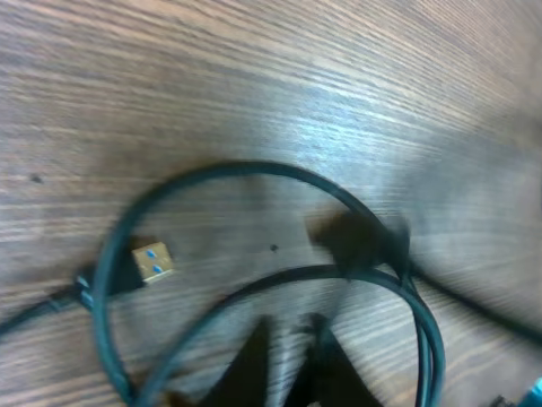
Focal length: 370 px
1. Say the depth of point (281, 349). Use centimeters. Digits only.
19.8
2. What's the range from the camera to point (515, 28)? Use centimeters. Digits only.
28.5
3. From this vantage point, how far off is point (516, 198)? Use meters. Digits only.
0.365
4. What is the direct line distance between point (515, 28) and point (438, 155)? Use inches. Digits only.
5.5
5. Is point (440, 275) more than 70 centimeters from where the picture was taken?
No.
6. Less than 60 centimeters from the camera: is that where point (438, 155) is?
Yes.
